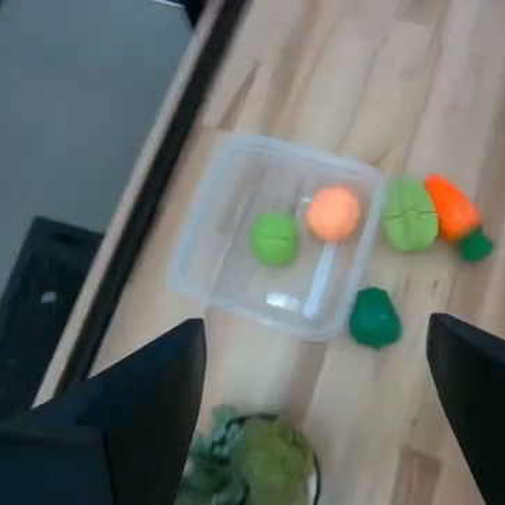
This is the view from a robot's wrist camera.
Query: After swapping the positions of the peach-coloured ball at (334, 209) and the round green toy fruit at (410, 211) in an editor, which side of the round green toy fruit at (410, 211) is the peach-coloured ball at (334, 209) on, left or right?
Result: Right.
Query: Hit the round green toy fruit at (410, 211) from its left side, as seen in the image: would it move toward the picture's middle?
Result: No.
